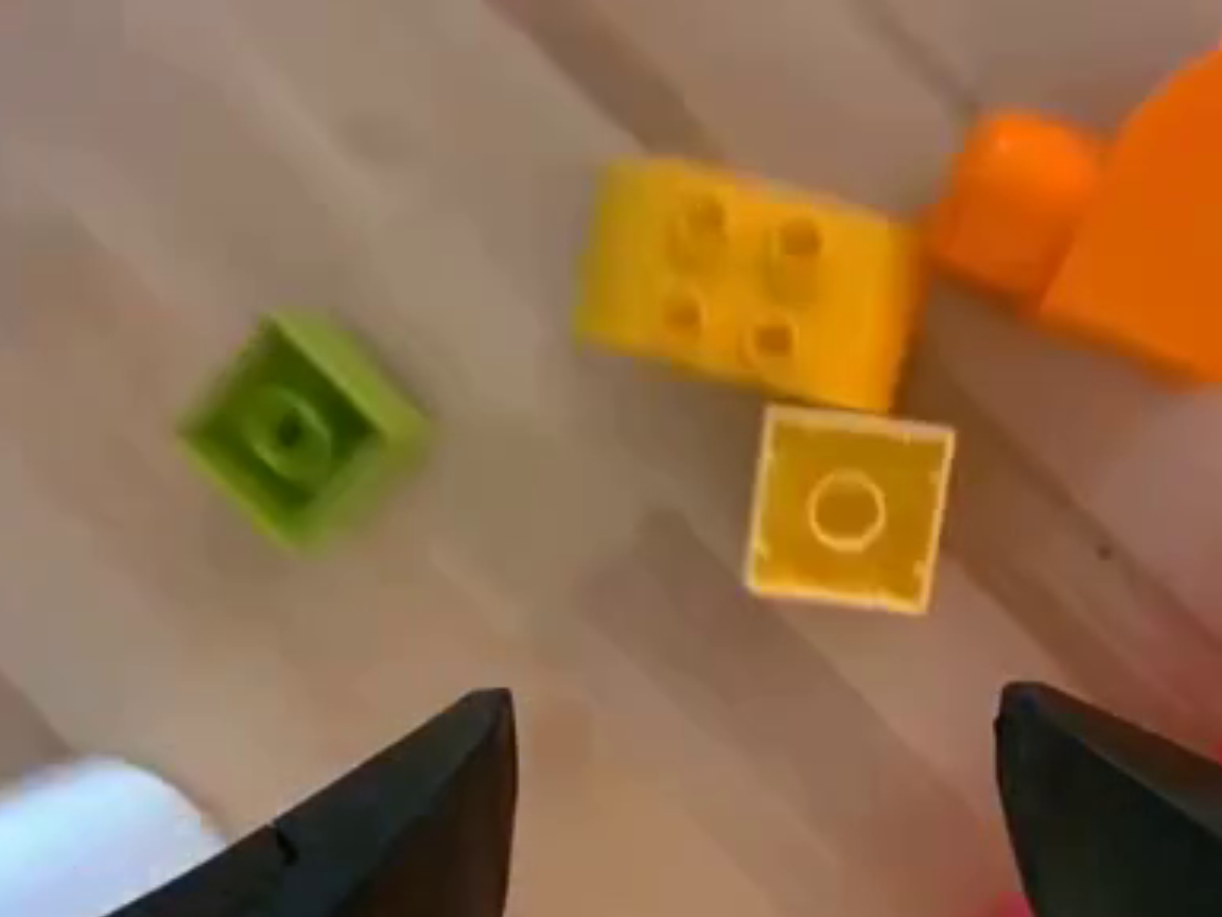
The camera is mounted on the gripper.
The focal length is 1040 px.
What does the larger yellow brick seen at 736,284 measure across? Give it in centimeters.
roughly 3.3 centimeters
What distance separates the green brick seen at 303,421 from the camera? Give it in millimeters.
Maybe 190 millimeters.
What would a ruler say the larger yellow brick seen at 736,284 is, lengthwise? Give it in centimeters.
Maybe 5.9 centimeters.
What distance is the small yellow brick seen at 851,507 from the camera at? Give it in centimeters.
The depth is 17.8 centimeters.
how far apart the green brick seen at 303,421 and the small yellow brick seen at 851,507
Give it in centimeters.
It comes to 10.1 centimeters.
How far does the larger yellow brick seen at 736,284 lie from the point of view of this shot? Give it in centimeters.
The depth is 17.5 centimeters.
